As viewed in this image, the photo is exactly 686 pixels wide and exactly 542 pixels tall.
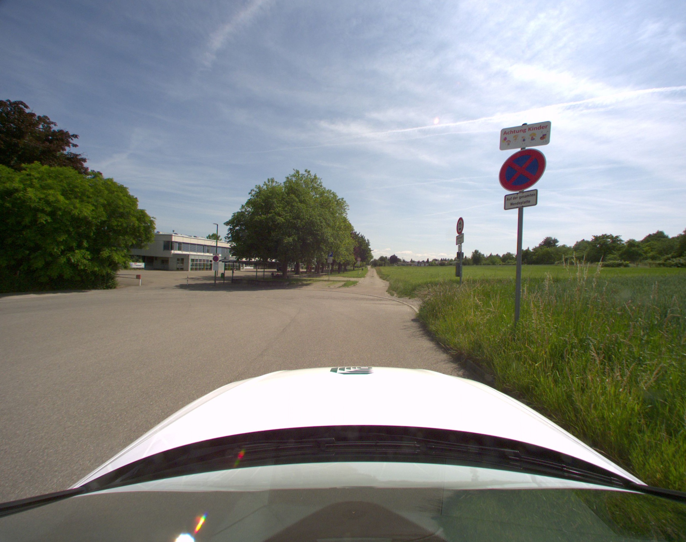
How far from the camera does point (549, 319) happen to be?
3.30 meters

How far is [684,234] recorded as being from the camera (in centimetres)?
5363

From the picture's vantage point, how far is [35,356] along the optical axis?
192 inches

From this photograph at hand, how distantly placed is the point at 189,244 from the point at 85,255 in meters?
46.5

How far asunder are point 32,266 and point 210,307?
17702 millimetres

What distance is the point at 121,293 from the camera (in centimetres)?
1955

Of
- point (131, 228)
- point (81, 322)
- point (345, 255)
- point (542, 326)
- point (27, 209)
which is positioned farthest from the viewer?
point (345, 255)

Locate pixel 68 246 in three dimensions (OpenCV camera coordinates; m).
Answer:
(-20.12, -1.63, 18.47)

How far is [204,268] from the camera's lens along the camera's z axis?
60547 mm

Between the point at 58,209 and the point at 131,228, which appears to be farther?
the point at 131,228

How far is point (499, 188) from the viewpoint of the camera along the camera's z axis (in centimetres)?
383

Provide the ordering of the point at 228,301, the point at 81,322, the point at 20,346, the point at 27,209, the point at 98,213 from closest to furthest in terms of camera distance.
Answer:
the point at 20,346 → the point at 81,322 → the point at 228,301 → the point at 27,209 → the point at 98,213

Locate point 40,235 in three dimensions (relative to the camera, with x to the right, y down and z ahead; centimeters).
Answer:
(-1935, -208, 1616)

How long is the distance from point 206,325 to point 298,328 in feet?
9.49

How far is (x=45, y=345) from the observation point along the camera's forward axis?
5.55 m

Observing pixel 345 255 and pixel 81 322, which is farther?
pixel 345 255

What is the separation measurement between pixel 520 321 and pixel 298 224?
72.4 ft

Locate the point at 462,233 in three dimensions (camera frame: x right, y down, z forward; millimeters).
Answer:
(3920, -1201, 8750)

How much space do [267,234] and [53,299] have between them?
17.3 metres

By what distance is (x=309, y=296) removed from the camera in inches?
650

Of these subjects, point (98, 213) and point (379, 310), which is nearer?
point (379, 310)

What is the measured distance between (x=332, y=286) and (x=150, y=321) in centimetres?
1785

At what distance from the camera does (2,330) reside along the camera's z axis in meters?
7.17
